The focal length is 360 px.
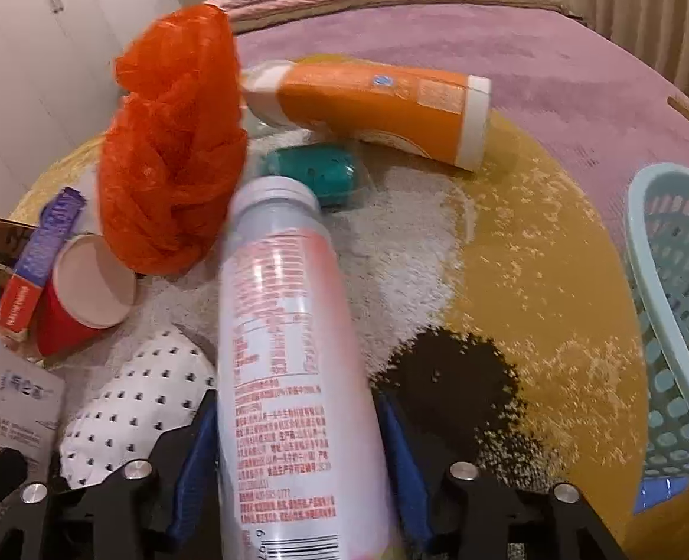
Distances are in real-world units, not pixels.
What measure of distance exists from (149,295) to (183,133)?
96 mm

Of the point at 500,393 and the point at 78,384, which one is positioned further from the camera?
the point at 78,384

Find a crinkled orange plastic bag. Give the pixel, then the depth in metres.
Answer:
(174, 154), 0.135 metres

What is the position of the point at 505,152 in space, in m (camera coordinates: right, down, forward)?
(0.099, -0.078, 0.196)

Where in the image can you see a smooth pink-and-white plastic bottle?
(298, 402)

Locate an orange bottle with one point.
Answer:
(381, 107)

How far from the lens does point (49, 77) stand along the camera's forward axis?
105.2 cm

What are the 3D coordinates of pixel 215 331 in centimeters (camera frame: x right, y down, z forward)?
(-6.0, 2.4, 16.2)

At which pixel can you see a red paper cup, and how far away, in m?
(79,308), 0.156 m

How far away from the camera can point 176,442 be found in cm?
8.3

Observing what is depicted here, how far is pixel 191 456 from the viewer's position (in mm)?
78

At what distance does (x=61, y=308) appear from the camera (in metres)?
0.147

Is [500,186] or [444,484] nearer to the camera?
[444,484]

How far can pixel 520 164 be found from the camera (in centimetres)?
18.9

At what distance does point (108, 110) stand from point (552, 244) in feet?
7.242

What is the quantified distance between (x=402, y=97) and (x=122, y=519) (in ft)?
0.610

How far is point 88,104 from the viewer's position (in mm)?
1382

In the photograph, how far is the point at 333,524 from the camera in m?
0.071

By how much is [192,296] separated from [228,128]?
3.40 inches

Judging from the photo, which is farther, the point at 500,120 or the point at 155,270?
the point at 500,120

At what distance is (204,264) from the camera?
186mm
